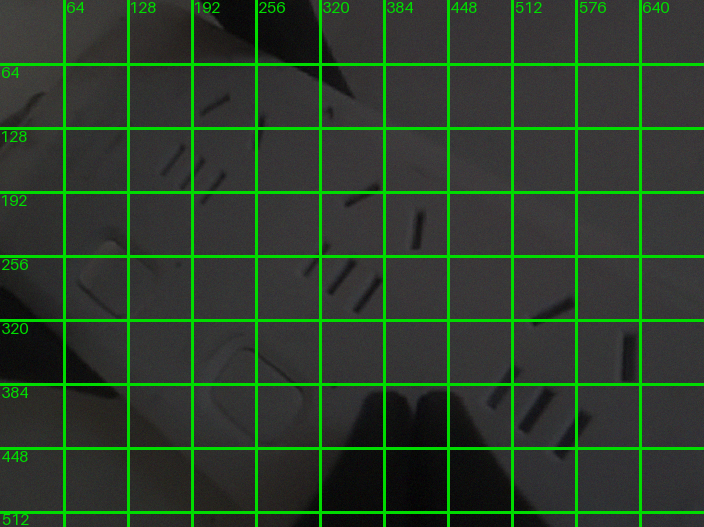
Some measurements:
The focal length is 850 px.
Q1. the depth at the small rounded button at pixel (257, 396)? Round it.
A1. 13 cm.

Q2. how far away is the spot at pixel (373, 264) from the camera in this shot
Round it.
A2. 13 cm.

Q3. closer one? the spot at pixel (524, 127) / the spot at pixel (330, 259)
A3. The spot at pixel (330, 259).

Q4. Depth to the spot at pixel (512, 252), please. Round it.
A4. 13 cm.

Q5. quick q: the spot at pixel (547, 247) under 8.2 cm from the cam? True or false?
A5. False.

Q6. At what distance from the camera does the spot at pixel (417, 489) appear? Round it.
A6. 10 cm.

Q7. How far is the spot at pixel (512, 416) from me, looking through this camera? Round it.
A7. 12 cm.

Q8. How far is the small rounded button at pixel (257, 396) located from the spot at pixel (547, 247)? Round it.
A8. 5 cm.

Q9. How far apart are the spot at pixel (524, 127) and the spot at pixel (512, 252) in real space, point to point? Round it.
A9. 5 cm.

